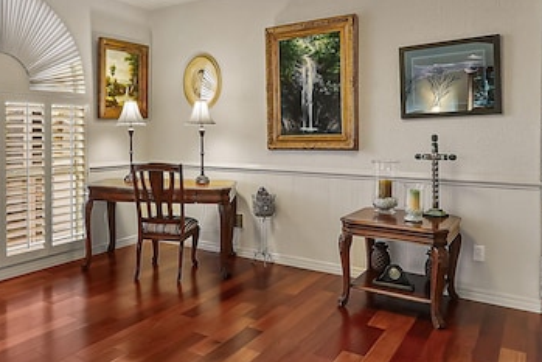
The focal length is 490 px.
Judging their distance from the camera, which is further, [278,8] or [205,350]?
[278,8]

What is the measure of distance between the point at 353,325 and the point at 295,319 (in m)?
0.35

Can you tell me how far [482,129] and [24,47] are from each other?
11.8 ft

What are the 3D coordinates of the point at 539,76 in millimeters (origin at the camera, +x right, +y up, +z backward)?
(1774, 714, -3507)

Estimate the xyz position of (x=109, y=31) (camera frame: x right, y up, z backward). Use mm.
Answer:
(-1598, 1471, -4562)

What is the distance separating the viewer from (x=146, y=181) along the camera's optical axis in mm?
4170

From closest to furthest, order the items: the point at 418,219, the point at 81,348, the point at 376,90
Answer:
the point at 81,348 < the point at 418,219 < the point at 376,90

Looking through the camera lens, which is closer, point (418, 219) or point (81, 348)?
point (81, 348)

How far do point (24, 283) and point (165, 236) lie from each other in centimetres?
116

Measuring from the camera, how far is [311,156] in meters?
4.36

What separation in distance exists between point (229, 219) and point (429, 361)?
78.5 inches

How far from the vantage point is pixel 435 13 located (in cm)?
376

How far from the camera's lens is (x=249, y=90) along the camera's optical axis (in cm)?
459

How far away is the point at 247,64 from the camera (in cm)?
456

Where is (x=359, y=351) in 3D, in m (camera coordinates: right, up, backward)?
(0.46, -0.92, -2.90)

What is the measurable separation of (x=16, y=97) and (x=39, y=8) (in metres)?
0.81

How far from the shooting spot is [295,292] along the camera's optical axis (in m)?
3.81

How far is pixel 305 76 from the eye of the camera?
4272 mm

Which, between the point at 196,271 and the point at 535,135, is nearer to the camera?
the point at 535,135

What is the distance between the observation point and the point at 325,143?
14.0ft

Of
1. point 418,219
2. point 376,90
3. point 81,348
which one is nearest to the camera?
point 81,348

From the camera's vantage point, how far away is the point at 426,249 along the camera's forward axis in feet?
13.0

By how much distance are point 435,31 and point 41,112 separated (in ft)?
10.6
